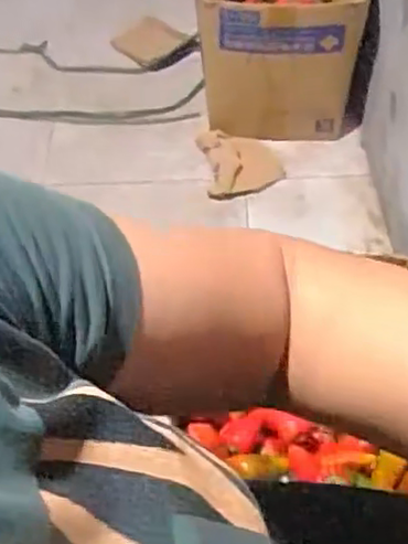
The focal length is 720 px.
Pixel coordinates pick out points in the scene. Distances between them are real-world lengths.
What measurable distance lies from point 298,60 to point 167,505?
1233 mm

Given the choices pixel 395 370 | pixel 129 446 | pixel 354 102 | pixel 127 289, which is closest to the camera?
pixel 129 446

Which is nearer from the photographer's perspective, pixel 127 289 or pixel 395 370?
pixel 127 289

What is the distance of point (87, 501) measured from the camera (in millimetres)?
204

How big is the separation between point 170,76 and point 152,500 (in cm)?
154.4

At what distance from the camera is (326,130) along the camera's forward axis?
1426 mm

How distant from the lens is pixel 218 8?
1280 millimetres

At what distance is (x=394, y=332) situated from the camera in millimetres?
307

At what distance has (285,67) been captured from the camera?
1358mm

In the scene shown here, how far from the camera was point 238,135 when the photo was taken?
1.464 meters

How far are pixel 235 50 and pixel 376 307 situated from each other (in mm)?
1115

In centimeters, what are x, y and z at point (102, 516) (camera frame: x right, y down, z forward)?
(-2.9, 7.0, 20.5)

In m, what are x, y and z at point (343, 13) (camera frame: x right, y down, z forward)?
(0.244, -0.454, 1.267)

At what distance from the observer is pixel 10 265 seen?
217 mm

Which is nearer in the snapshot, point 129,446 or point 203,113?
point 129,446

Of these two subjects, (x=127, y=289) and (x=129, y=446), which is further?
(x=127, y=289)

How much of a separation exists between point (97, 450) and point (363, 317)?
149mm

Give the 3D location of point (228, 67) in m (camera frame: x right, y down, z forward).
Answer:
(0.048, -0.396, 1.384)

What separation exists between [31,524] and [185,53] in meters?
1.596

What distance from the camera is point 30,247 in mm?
228

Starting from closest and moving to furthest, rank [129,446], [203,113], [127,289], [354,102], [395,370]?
[129,446]
[127,289]
[395,370]
[354,102]
[203,113]

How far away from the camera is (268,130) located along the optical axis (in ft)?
4.751

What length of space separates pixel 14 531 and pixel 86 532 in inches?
0.89
